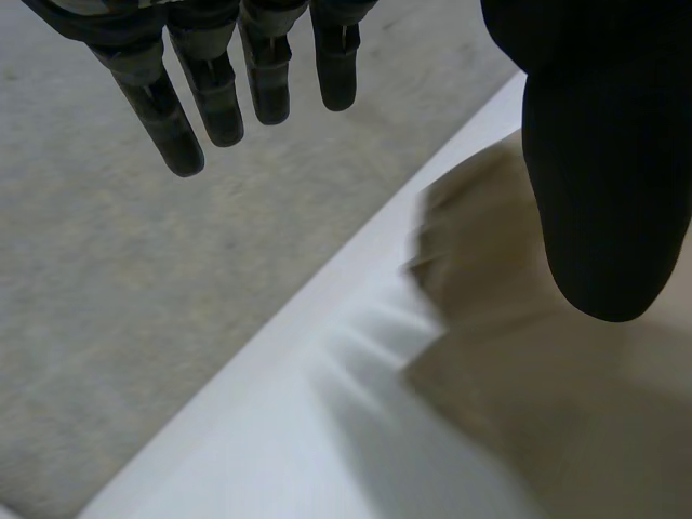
The camera sees point (95, 165) at a depth of 46.0 cm.
The distance from the camera to point (58, 344) is 45.7 cm.
Of point (317, 174) and point (279, 402), the camera is farther from point (317, 174).
The Euclidean distance from point (317, 174) to point (27, 268) measures 33.5 cm.
Point (95, 165) and point (58, 344) are 19.8 cm apart.
Seen from the camera, point (27, 268) lies at a depth of 44.5 cm.
In this photo, of point (389, 389) and point (262, 437), the one closer to the camera is point (389, 389).
